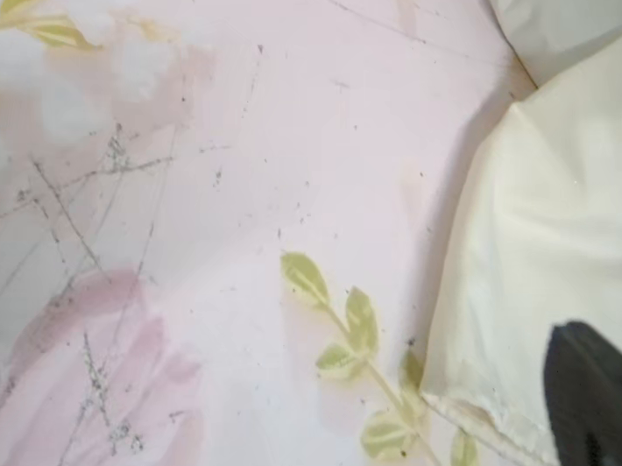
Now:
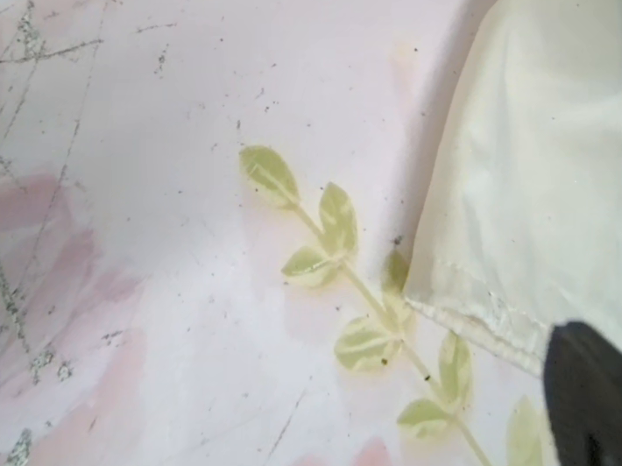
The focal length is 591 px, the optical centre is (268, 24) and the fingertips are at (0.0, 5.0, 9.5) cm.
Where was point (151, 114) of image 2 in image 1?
[210, 221]
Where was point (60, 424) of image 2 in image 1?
out of view
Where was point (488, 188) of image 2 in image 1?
[487, 296]
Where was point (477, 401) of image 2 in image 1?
out of view
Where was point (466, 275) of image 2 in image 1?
[474, 370]
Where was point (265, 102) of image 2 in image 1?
[301, 215]
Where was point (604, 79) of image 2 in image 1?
[577, 208]
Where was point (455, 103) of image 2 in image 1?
[458, 221]
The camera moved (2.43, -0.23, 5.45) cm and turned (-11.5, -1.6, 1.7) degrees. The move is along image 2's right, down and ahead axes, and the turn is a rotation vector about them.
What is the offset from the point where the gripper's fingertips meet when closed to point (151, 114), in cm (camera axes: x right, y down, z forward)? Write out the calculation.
Match in image 1: (210, 221)
Lens distortion: small
Without the rotation = (210, 221) rotated by (11.5, 1.6, -1.7) degrees = (233, 97)
Disparity in x = 233 - 151 = 82 px
Pixels from centre = 233 - 268 = -35 px
Depth = (focal length · move right - pixels from centre · move ahead) / disparity = (591 · 2.43 - (-35) · 5.45) / 82 = (1436.13 - (-190.75)) / 82 = 1626.88 / 82 = 19.8 cm
Right of the camera ≈ -4.0 cm
Down from the camera ≈ 2.8 cm
Offset = (right, down, depth) - fingertips = (-4.0, 2.8, 19.8) - (0.0, 5.0, 9.5) = (-4.0, -2.2, 10.3) cm
Between the fingers? no
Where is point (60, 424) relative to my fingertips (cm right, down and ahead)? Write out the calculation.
Match in image 1: out of view, so can't triangulate
Depth ≈ 17.2 cm
Right of the camera ≈ -6.1 cm
Down from the camera ≈ 10.9 cm
Offset = (right, down, depth) - fingertips = (-6.1, 10.9, 17.2) - (0.0, 5.0, 9.5) = (-6.1, 5.9, 7.7) cm
Between the fingers? no
